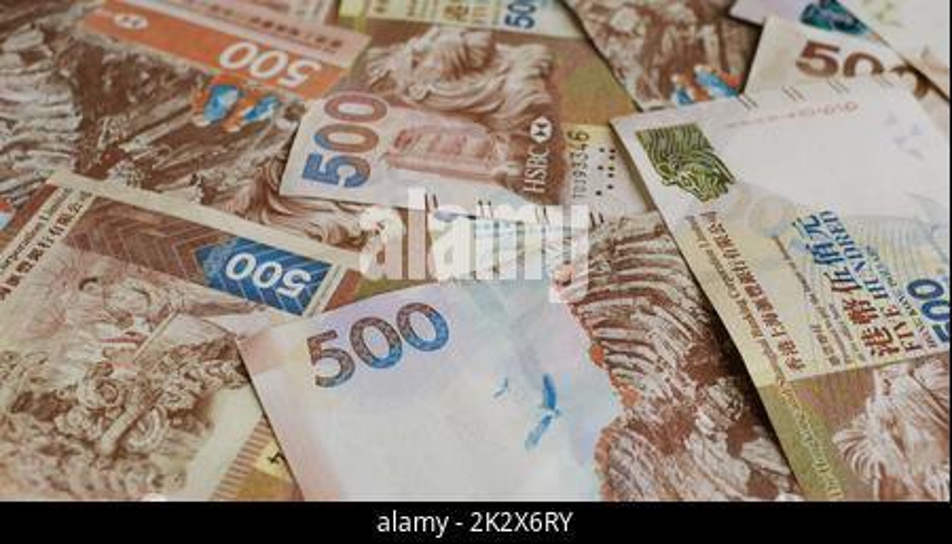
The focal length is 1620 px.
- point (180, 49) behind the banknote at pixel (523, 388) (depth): 0.063 m
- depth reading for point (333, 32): 0.418 m
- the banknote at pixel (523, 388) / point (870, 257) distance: 0.087 m
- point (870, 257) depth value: 0.370 m
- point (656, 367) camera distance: 0.353 m
